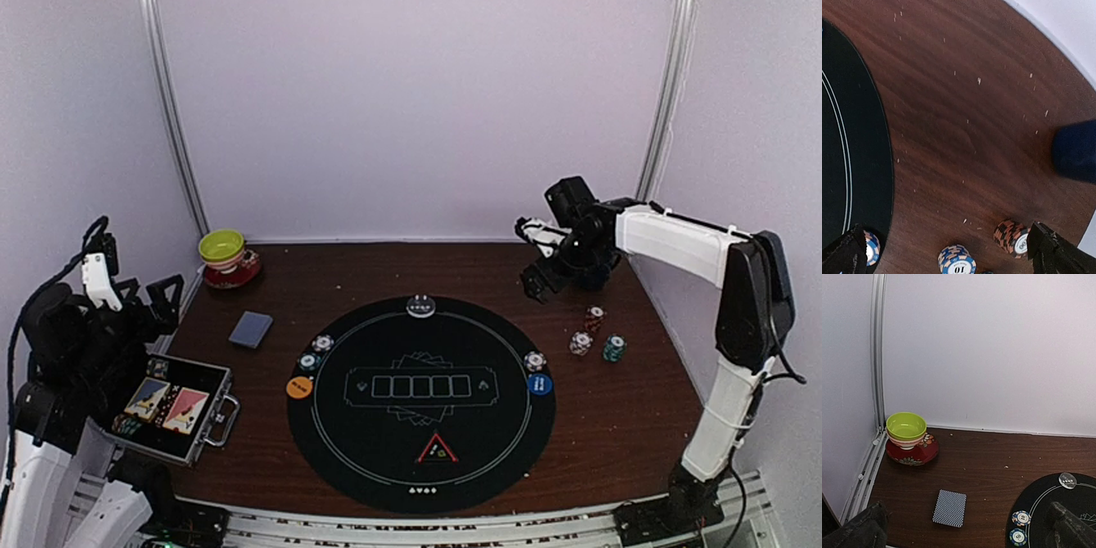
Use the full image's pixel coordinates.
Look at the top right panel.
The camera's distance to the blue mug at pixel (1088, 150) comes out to 18 cm.
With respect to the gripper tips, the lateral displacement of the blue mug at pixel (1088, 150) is 16 cm to the right.
